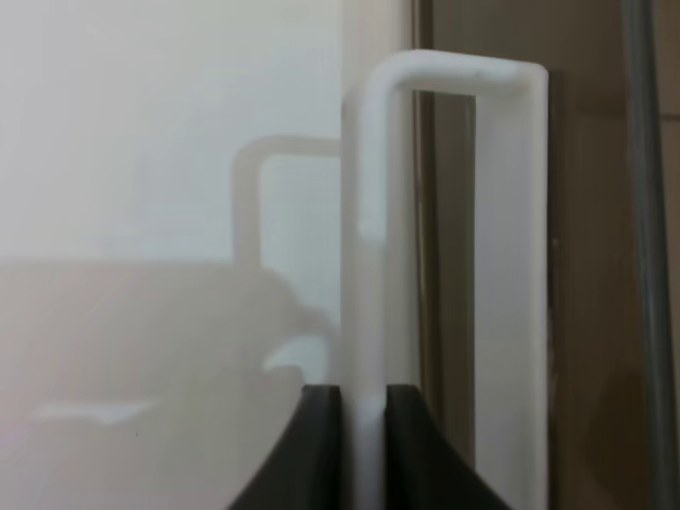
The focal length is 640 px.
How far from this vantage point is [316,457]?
9.3 centimetres

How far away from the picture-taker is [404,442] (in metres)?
0.098

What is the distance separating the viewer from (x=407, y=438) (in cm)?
9.8

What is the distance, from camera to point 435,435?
0.096 m

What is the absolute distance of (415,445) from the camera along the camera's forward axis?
9.5 centimetres

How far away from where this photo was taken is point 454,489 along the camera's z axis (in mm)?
82

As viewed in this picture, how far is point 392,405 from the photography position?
10.7 centimetres
